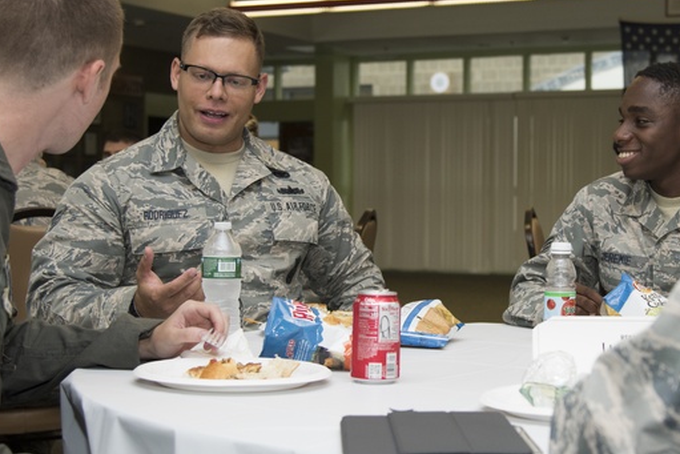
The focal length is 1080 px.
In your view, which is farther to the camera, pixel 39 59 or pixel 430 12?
pixel 430 12

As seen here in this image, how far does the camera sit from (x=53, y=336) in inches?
85.3

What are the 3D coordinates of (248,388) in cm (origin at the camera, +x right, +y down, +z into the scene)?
(-15, 26, 177)

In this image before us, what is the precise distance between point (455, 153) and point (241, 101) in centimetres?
1399

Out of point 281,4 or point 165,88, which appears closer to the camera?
point 281,4

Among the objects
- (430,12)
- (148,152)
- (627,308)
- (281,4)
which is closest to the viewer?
(627,308)

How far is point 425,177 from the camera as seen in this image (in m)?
17.2

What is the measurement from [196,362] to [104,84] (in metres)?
0.52

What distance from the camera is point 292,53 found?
17.2 meters

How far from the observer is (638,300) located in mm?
2117

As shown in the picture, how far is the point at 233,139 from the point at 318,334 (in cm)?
117

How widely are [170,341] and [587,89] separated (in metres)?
14.3

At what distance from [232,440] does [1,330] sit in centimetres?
59

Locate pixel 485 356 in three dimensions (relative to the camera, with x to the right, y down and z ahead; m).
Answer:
(0.30, 0.27, 2.24)

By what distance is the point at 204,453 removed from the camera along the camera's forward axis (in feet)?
4.84

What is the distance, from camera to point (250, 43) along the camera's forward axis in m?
3.17

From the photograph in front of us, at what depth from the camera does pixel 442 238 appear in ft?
55.9

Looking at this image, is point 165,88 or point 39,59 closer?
point 39,59

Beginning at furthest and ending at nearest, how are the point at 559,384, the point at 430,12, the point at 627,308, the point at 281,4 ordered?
1. the point at 430,12
2. the point at 281,4
3. the point at 627,308
4. the point at 559,384

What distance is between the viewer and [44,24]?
179 centimetres

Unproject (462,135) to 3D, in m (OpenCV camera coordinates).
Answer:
(1.92, -1.45, 16.81)

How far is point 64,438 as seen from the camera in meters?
2.11

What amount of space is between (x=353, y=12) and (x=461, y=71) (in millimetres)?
2161
